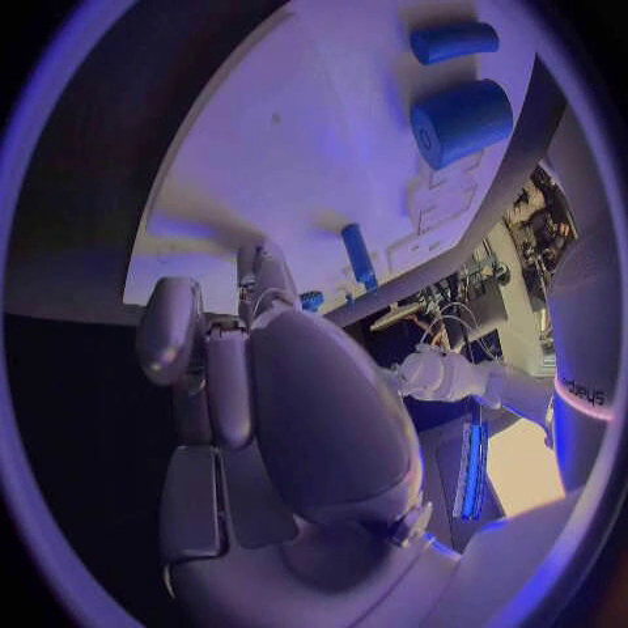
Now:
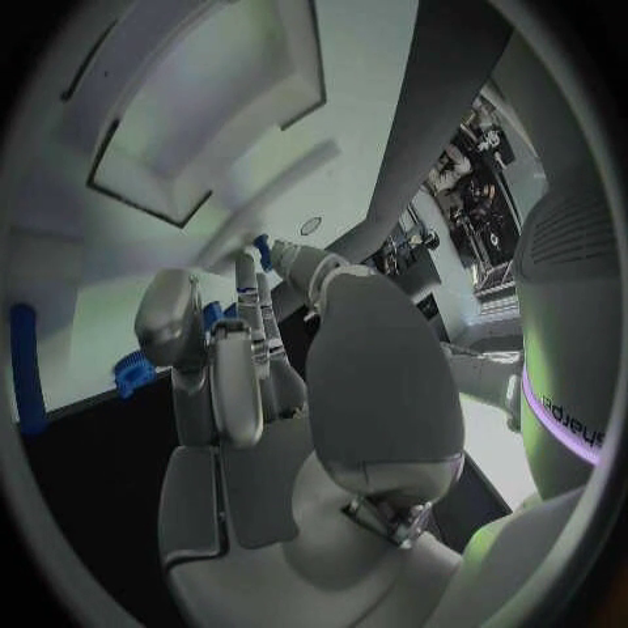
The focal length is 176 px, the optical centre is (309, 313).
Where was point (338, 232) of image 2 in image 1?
[439, 251]
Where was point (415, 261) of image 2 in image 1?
[484, 292]
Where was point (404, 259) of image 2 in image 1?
[475, 289]
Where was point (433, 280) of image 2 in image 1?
[499, 317]
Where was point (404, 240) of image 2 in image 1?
[477, 269]
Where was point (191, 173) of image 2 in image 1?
[430, 219]
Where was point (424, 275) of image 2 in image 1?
[491, 309]
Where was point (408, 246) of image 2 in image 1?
[480, 276]
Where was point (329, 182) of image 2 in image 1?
[449, 225]
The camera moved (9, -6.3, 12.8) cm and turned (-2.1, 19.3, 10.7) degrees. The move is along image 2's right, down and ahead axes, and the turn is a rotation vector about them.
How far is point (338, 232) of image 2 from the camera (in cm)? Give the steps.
In image 1: (439, 251)
Lens distortion: too large to triangulate
Estimated depth: about 21.8 cm
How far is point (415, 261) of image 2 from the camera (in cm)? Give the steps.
In image 1: (484, 292)
Lens distortion: too large to triangulate
Estimated depth: about 139.0 cm
